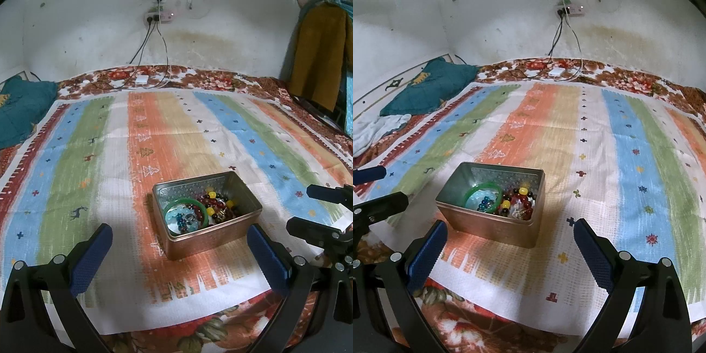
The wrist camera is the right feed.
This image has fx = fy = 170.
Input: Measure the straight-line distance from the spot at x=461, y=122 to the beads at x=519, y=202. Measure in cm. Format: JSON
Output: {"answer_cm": 39.7}
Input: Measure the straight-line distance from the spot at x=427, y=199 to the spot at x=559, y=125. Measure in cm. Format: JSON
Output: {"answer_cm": 37.9}
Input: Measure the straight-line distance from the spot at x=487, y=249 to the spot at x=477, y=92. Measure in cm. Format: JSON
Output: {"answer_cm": 76.1}
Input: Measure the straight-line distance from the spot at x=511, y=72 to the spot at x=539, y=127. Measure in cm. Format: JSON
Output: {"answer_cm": 70.2}
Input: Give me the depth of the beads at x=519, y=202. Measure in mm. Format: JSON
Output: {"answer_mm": 267}
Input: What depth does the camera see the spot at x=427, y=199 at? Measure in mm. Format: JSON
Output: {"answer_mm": 287}
